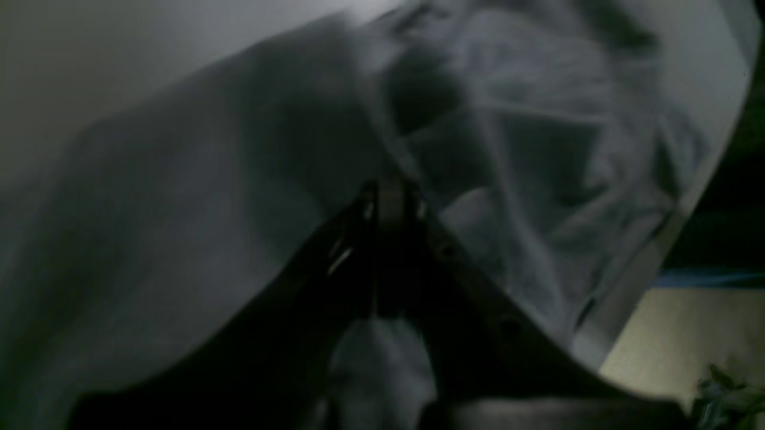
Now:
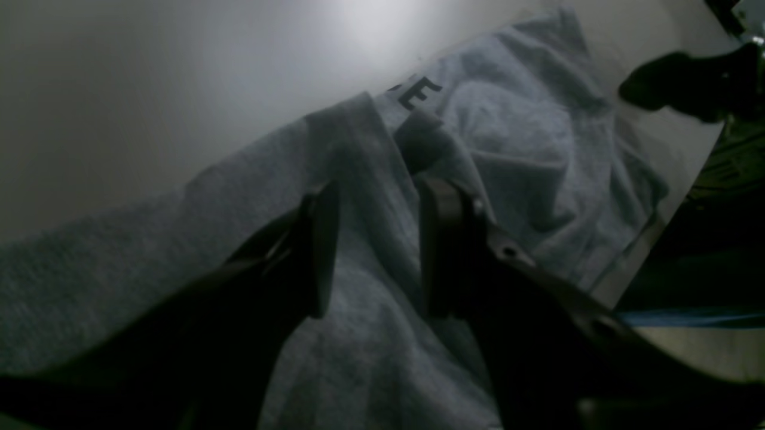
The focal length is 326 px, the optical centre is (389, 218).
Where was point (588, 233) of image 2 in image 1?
[626, 205]
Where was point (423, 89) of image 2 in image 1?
[423, 17]
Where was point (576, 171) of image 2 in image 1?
[614, 128]
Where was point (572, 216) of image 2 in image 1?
[608, 185]
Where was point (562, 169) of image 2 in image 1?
[597, 126]
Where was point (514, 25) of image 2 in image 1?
out of view
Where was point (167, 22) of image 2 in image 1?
out of view
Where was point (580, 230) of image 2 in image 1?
[615, 203]
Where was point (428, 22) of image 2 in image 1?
out of view
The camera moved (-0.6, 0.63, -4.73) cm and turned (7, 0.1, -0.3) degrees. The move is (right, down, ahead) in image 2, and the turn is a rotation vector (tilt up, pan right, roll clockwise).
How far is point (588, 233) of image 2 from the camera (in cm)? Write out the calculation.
In image 1: (626, 205)
Lens distortion: small
With the camera's turn undone = (626, 205) rotated by (-7, -0.1, 0.3) degrees = (626, 246)
Parallax in x = 626 - 588 = 38 px
Pixels from centre = 626 - 389 = 237 px
Depth = (focal length × move right - pixels from centre × move ahead) / parallax = (326 × (-0.6) - 237 × (-4.73)) / 38 = (-195.6 - (-1121.01)) / 38 = 925.41 / 38 = 24.4 cm
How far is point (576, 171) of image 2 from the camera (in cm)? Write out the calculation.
In image 1: (614, 128)
Lens distortion: small
With the camera's turn undone = (614, 128) rotated by (-7, -0.1, 0.3) degrees = (608, 171)
Parallax in x = 608 - 576 = 32 px
Pixels from centre = 608 - 389 = 219 px
Depth = (focal length × move right - pixels from centre × move ahead) / parallax = (326 × (-0.6) - 219 × (-4.73)) / 32 = (-195.6 - (-1035.87)) / 32 = 840.27 / 32 = 26.3 cm
